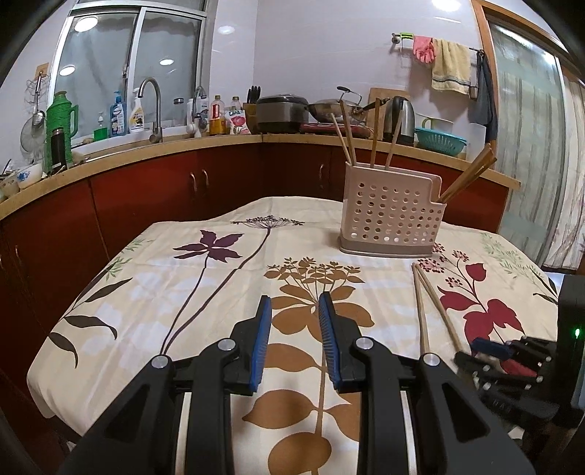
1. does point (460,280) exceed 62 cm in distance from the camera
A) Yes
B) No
B
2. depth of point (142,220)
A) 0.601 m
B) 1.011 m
A
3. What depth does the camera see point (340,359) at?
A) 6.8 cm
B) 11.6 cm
A
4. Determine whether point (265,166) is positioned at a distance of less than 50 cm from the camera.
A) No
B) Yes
A
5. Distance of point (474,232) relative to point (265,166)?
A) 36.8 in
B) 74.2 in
A
